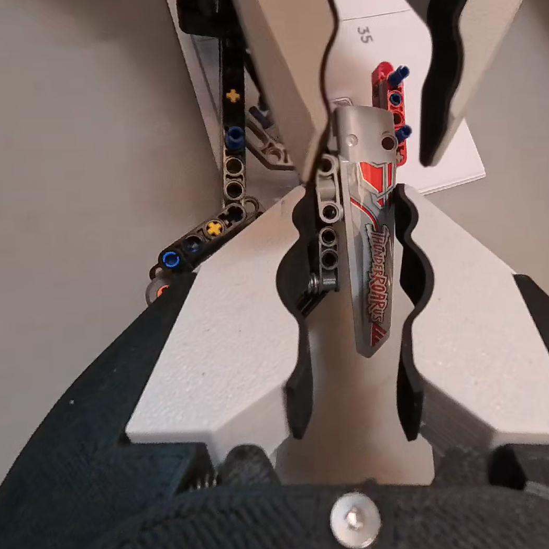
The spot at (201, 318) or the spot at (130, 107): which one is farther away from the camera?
The spot at (130, 107).

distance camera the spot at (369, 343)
143 mm.

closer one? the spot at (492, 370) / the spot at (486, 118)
The spot at (492, 370).

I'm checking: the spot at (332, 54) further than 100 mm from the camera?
Yes.

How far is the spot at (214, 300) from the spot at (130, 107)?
138 mm.

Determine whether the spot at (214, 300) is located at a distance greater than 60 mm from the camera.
Yes.

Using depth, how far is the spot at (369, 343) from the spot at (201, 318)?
74 mm.

